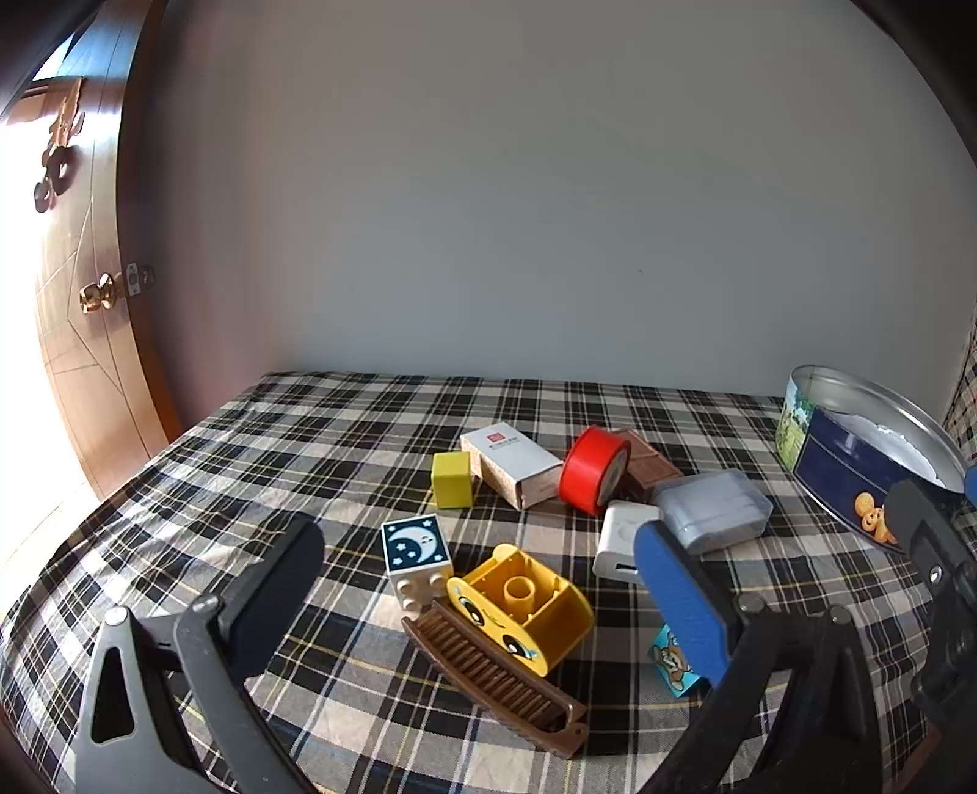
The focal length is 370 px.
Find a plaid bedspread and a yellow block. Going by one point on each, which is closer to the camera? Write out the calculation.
Plaid bedspread: at (337, 447), depth ≈ 32.2 cm
Yellow block: at (449, 469), depth ≈ 24.3 cm
Compare the depths: 24.3 < 32.2
Closer: yellow block
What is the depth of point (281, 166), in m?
0.388
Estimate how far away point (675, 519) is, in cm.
20.3
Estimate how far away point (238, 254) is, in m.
0.461
